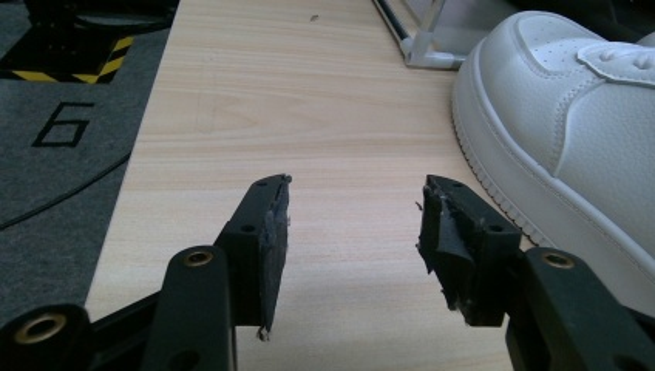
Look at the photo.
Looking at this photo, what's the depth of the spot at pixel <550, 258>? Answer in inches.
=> roughly 2.7 in
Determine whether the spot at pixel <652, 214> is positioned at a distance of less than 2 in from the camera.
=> nope
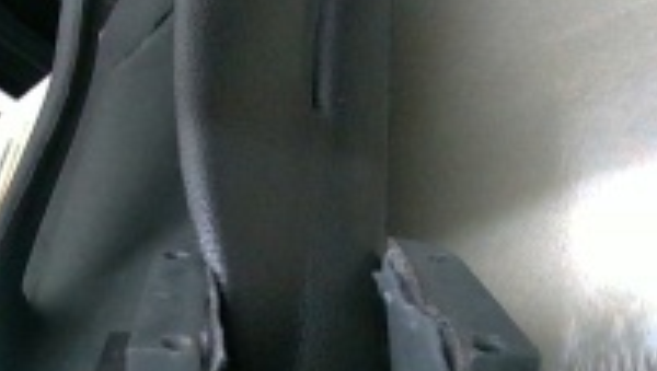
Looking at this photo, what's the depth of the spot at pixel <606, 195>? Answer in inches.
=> roughly 5.9 in
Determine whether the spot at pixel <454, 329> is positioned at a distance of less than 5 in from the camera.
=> yep
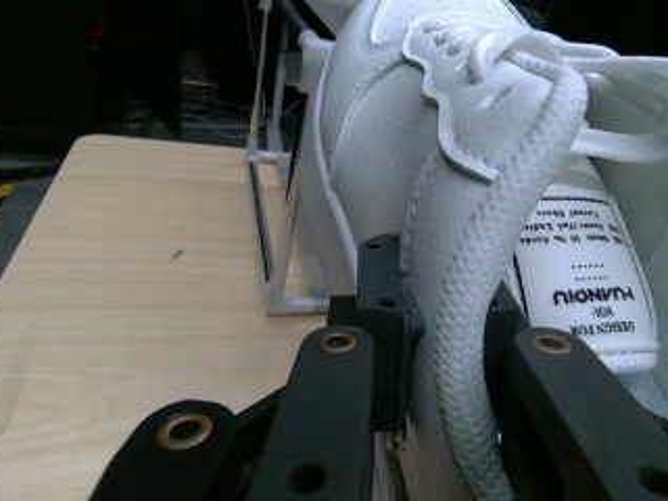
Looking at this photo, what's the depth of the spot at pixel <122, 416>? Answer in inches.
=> roughly 10.5 in
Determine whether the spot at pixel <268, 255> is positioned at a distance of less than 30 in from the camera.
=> yep
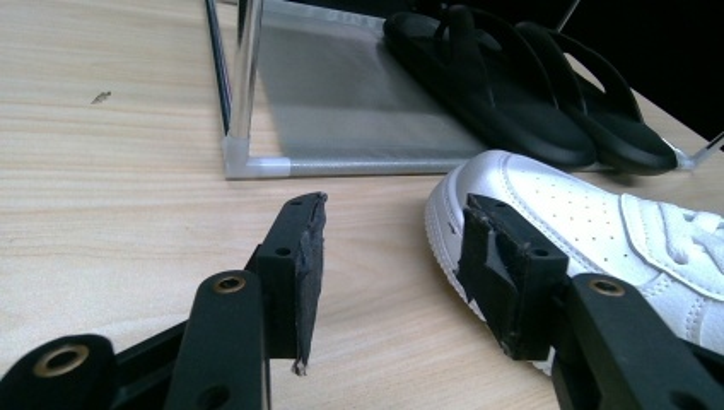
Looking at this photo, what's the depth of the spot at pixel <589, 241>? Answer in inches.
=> roughly 5.6 in
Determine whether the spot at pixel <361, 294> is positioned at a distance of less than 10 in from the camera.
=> yep
